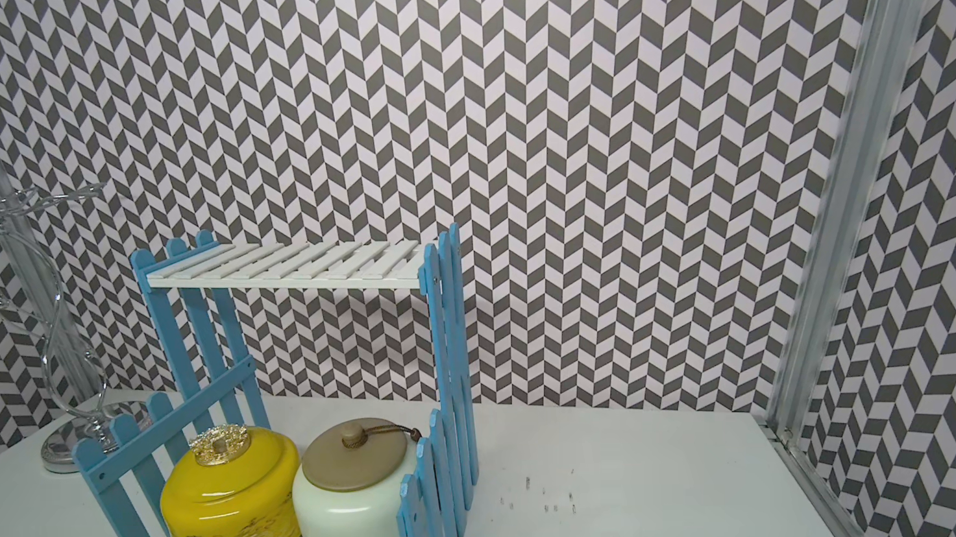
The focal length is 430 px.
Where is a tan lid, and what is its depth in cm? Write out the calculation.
Location: (355, 454)
Edge pixels: (302, 470), (407, 440)
Size in pixels = √((407 - 302)² + (470 - 440)²) = 109 px
Real size ≈ 9.7 cm
Distance = focal length × real size / size in pixels = 430 × 9.7 / 109 = 38.3 cm
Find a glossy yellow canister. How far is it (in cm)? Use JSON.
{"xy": [229, 517], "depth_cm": 39.1}
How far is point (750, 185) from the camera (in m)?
0.51
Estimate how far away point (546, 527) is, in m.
0.47
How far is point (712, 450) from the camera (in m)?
0.56
